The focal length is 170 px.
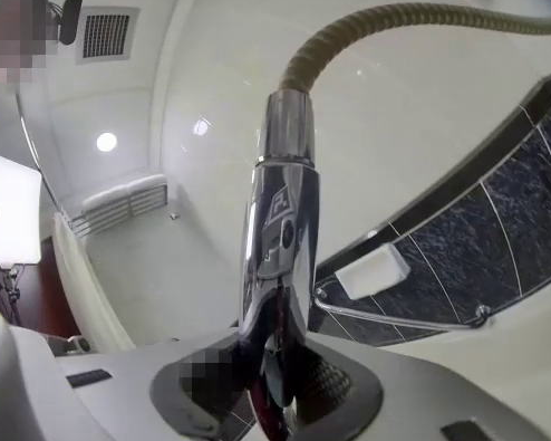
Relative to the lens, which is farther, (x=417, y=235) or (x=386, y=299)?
(x=386, y=299)

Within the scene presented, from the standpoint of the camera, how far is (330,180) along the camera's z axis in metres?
0.47

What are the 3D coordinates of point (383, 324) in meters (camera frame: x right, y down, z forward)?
(0.431, 0.398, 0.525)

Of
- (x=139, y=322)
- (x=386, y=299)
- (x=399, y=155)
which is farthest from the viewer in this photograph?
(x=139, y=322)

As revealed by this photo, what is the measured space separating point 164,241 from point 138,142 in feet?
2.31

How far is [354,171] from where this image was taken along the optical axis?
42.6cm

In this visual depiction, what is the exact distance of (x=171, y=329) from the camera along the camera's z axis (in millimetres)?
680

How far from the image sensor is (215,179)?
0.78 metres

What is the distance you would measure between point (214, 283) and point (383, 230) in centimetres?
92.4

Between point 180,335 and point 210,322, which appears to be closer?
point 180,335

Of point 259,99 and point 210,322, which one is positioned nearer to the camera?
point 259,99

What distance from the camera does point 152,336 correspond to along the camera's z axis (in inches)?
24.11

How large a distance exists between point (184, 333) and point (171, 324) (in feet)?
0.28

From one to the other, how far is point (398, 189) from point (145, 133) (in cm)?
137.6

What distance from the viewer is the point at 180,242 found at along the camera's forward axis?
98.5cm

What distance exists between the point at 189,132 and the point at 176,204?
22.07 inches

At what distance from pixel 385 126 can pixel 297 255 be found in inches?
17.36

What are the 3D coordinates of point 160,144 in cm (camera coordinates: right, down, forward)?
(-78.9, -54.4, 99.6)

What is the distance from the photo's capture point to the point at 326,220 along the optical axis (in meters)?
0.53

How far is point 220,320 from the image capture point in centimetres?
83.4

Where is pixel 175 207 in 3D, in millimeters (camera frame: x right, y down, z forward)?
(-716, -109, 1111)

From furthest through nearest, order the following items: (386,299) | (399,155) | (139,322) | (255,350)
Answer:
(139,322), (386,299), (399,155), (255,350)

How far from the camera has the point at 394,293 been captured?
46.4 cm
